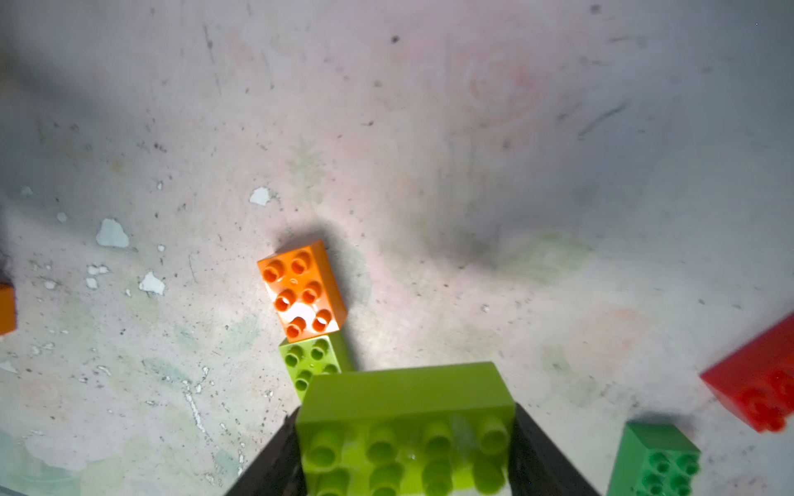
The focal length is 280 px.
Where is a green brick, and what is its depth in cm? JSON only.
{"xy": [409, 431], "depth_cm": 7.2}
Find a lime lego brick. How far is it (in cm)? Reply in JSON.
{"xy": [312, 357], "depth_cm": 16.0}
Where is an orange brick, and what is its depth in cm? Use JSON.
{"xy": [296, 273], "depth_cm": 15.0}
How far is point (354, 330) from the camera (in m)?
0.180
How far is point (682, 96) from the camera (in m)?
0.140
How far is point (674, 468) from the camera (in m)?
0.166
